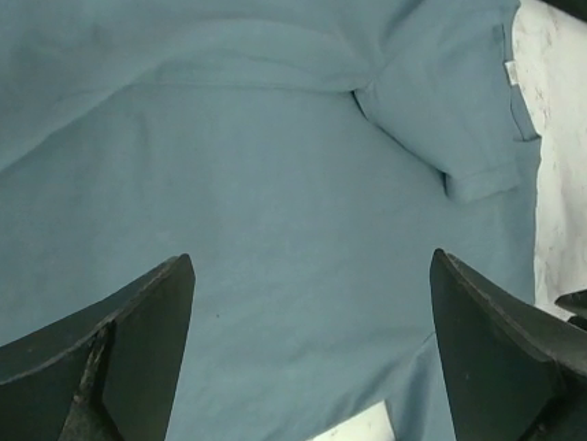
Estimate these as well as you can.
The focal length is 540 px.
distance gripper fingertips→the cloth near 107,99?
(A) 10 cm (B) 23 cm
(B) 23 cm
